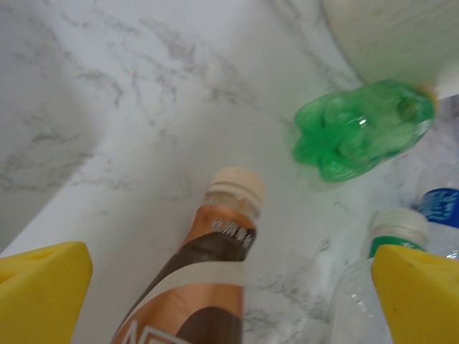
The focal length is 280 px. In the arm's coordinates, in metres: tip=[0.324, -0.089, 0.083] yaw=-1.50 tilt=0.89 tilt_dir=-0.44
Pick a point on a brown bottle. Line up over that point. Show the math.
Brown bottle: pixel (214, 250)
Spot straight below the gripper: (188, 252)
Gap right in the picture ≈ 0.011 m
Gap up in the picture ≈ 0.001 m
Picture right, in the arm's axes = (cos(yaw), sin(yaw)) = (cos(-1.50), sin(-1.50)) = (0.071, -0.997)
Picture up, in the arm's axes = (-sin(yaw), cos(yaw)) = (0.997, 0.071)
Move = gap right × picture right + gap up × picture up = 0.011 × (0.071, -0.997) + 0.001 × (0.997, 0.071) = (0.002, -0.011) m
Target = tip + move = (0.324, -0.089) + (0.002, -0.011) = (0.326, -0.100) m
Length of the move = √(0.002² + (-0.011)²) = 0.011 m
Already lined up (within 0.02 m)? 0.011 < 0.02, so yes
